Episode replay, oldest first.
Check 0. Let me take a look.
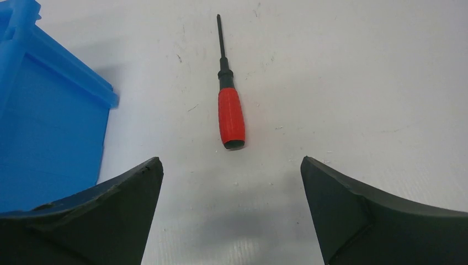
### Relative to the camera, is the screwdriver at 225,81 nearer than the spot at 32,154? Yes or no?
No.

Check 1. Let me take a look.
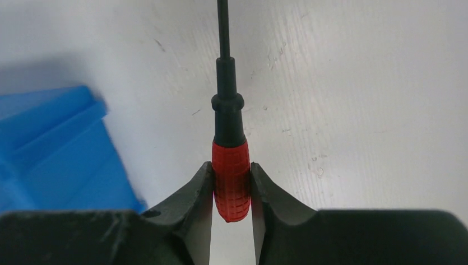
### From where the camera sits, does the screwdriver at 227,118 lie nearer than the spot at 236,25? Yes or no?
Yes.

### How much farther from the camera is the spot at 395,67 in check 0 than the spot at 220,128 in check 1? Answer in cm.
9.1 cm.

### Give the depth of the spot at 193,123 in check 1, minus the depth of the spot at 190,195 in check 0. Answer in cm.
3.4 cm.

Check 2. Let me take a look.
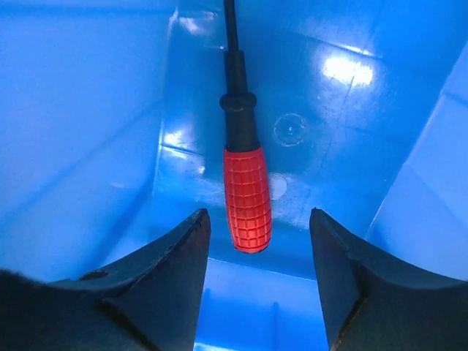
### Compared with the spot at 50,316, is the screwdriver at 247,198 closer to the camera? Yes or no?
No.

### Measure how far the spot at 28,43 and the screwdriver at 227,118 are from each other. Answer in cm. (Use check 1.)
Approximately 22.5 cm.

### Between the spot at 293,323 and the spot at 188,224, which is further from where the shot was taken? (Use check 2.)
The spot at 293,323.

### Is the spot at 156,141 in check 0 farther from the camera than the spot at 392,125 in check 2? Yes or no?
Yes.

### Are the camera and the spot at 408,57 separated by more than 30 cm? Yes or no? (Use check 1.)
No.

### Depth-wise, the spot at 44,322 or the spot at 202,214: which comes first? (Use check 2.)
The spot at 44,322.

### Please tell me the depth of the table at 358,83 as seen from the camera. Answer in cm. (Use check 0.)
Approximately 21.6 cm.

